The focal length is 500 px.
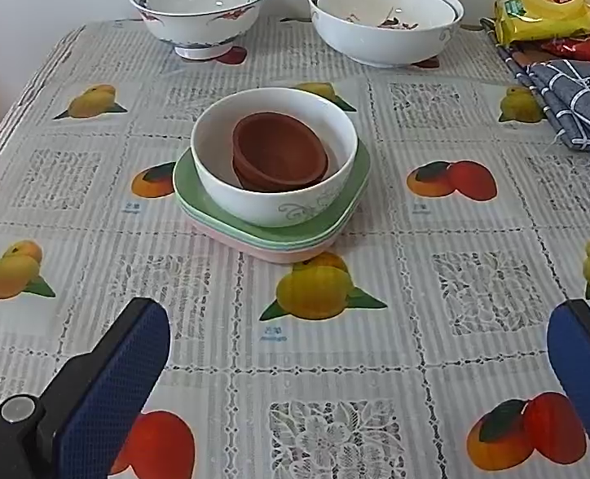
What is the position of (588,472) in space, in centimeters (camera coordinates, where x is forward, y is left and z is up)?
(25.6, -17.9, -15.8)

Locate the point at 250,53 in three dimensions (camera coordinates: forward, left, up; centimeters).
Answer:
(60.2, 6.0, 23.2)

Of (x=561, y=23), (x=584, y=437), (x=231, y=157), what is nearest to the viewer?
(x=584, y=437)

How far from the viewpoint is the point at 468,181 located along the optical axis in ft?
1.44

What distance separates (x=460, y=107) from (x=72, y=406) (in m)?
0.53

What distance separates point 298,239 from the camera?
346mm

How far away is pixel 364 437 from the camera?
0.29 m

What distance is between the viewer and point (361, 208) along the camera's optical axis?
417 millimetres

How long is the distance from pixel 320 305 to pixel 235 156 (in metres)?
0.12

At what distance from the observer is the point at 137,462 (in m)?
0.27

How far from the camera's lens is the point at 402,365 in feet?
1.05

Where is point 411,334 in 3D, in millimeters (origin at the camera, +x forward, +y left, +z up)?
(336, -79, -67)

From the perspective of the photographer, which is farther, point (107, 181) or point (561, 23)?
point (561, 23)

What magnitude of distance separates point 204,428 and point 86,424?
228 mm

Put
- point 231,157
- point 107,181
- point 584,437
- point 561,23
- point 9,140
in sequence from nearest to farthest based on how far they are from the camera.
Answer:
point 584,437
point 231,157
point 107,181
point 9,140
point 561,23

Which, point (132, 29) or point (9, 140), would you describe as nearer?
point (9, 140)

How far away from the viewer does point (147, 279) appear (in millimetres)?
368

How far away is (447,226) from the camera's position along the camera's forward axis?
0.41 m

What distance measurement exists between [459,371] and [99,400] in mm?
277

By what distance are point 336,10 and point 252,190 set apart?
377 millimetres

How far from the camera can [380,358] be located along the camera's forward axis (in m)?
0.32

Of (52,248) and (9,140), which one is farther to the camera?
(9,140)

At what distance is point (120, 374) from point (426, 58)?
551 millimetres
